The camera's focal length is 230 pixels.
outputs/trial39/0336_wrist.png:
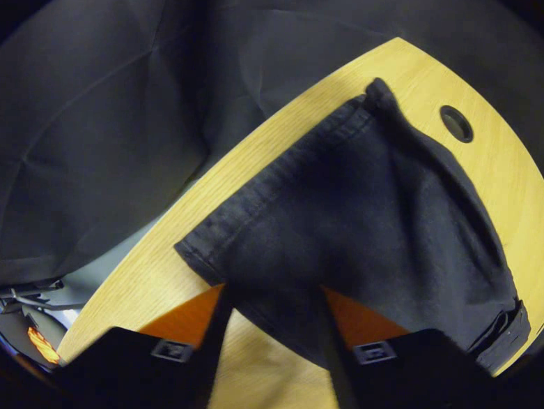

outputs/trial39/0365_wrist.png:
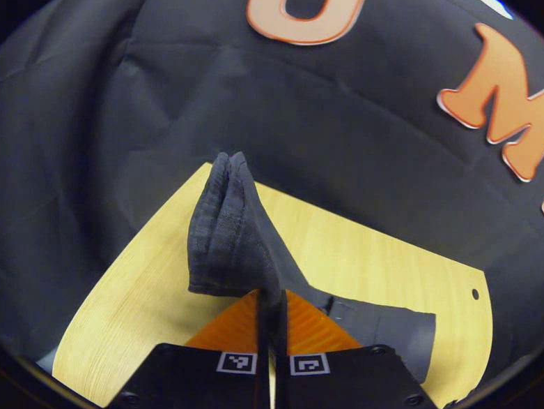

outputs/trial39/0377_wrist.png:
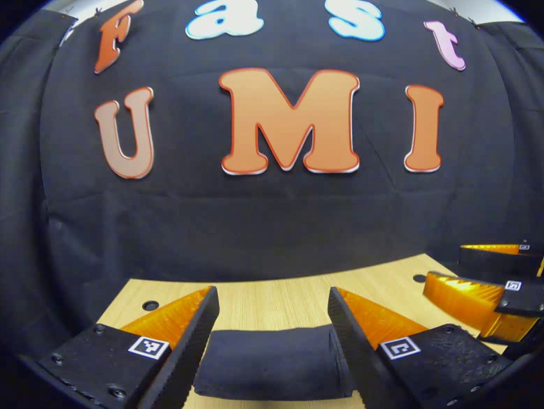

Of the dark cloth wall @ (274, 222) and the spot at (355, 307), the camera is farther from the dark cloth wall @ (274, 222).
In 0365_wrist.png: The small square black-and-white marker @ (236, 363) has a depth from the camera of 0.06m.
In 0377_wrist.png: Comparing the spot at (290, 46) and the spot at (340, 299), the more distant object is the spot at (290, 46).
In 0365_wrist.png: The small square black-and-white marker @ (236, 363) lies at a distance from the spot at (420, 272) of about 0.62m.
